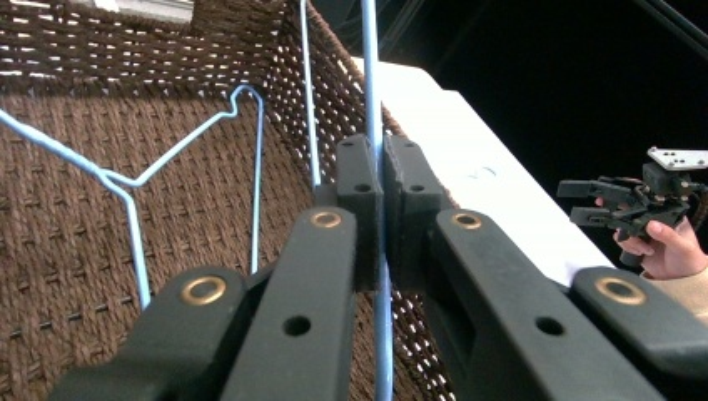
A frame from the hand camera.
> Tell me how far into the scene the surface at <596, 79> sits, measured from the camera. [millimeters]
1141 mm
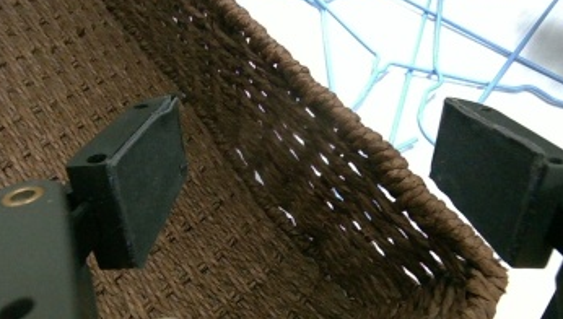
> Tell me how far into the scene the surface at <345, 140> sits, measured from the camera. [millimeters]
128 mm
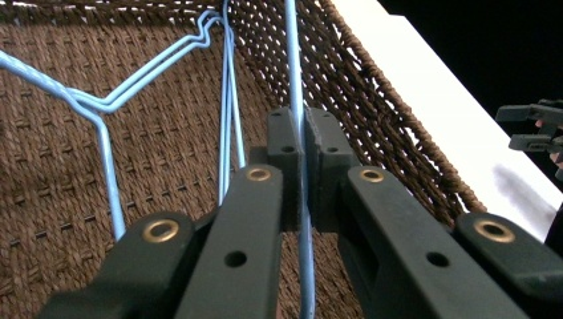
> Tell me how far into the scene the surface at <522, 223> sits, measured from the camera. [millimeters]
432 mm
